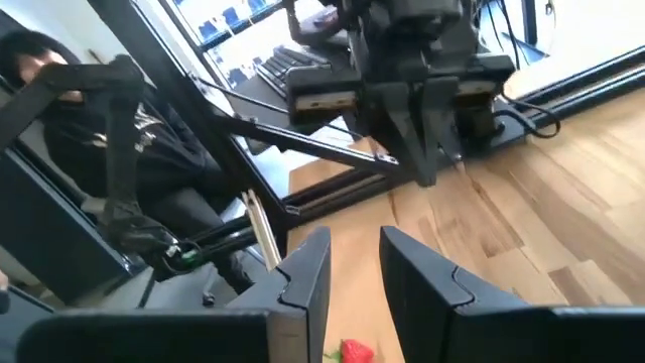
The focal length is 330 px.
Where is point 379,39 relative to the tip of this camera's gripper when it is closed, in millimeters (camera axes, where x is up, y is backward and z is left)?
(124, -133, -27)

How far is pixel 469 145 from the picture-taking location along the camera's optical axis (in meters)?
0.507

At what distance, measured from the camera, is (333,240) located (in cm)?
50.9

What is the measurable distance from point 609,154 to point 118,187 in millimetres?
720

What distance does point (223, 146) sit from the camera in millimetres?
474

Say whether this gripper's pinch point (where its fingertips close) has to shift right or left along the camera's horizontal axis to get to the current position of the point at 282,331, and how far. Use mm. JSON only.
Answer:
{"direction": "left", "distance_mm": 16}

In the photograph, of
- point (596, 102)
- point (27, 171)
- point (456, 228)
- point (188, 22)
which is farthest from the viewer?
point (188, 22)

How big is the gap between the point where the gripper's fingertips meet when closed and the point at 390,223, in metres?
0.384

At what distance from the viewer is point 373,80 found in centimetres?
24.0

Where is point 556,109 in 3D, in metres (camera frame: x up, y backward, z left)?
(0.109, -0.489, -0.346)

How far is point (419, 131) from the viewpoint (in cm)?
24.5

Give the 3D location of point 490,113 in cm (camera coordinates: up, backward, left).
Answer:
(10.2, -48.7, -24.2)

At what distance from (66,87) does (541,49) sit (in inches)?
101.08

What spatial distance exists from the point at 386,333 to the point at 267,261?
217 millimetres

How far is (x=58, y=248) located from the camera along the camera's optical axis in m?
2.152

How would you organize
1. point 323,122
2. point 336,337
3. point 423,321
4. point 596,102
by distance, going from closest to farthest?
point 423,321
point 323,122
point 336,337
point 596,102

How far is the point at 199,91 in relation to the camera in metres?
0.427

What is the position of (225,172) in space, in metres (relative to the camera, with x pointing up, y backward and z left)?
(0.013, -0.498, 0.158)

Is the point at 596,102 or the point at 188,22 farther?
the point at 188,22

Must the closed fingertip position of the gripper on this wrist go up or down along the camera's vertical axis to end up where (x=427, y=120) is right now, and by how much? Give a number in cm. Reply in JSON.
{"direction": "up", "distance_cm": 6.4}

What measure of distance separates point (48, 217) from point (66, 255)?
30.3 cm

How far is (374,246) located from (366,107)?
0.260 meters

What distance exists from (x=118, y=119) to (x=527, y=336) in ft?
2.036

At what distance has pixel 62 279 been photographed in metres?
2.250

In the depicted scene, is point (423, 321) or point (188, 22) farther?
point (188, 22)

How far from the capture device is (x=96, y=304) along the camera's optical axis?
2213 millimetres

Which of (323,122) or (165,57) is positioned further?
(165,57)
